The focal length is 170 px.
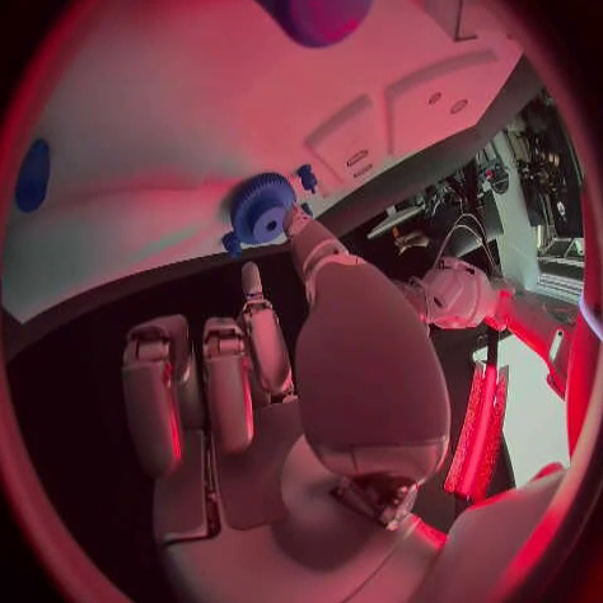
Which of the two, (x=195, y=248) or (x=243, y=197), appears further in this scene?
(x=195, y=248)

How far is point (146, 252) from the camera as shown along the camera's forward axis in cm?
11.0

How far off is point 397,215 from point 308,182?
5.113 ft

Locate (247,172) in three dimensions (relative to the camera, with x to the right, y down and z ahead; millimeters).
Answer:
(-38, -74, 107)

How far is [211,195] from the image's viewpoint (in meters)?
0.107

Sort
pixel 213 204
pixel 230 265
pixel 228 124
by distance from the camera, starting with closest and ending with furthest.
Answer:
pixel 228 124, pixel 213 204, pixel 230 265

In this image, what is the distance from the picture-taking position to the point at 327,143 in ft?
0.347

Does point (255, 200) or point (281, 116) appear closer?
point (281, 116)

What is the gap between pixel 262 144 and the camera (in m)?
0.089

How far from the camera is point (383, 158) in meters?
0.160

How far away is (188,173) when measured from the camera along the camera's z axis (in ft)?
0.248

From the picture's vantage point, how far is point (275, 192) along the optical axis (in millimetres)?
126

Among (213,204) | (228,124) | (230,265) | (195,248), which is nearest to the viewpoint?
(228,124)

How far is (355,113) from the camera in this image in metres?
0.087

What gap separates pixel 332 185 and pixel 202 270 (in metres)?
0.222

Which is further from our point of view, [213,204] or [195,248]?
[195,248]

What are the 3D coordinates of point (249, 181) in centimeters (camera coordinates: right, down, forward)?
(-4.0, -7.5, 11.8)

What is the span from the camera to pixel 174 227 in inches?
4.33

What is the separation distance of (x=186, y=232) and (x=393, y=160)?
251mm

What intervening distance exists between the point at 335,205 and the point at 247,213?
192 millimetres

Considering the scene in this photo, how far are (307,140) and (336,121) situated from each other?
0.078 ft

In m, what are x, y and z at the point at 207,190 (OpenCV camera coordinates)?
(-0.065, -0.062, 0.100)

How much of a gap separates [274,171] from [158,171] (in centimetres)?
8.6
